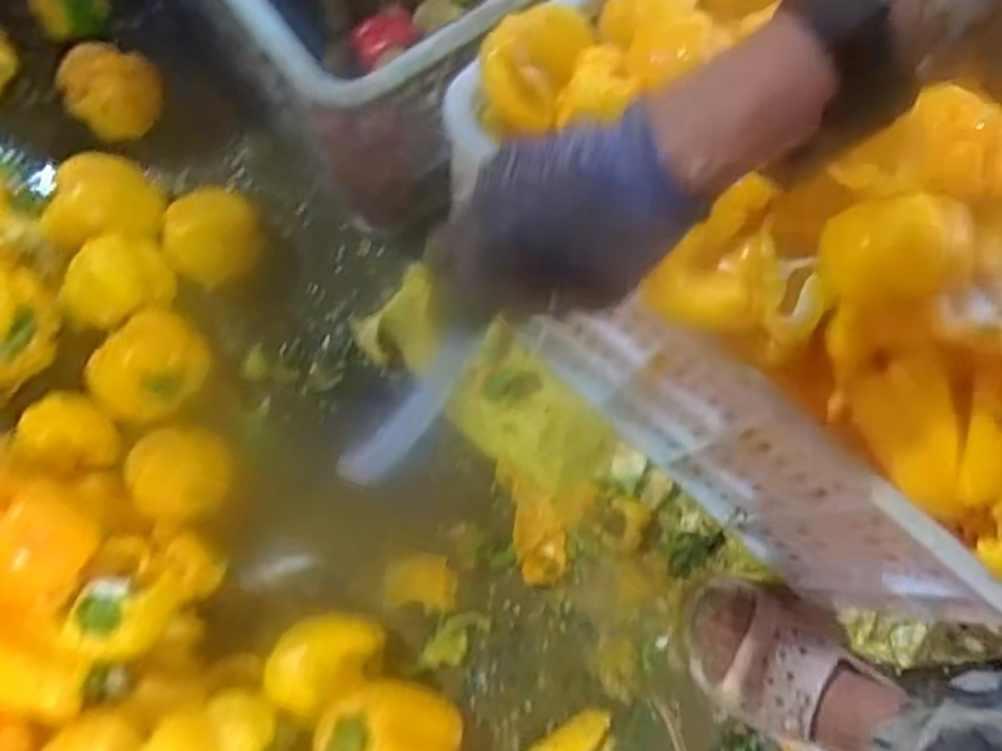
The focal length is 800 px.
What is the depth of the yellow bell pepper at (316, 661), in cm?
64.4
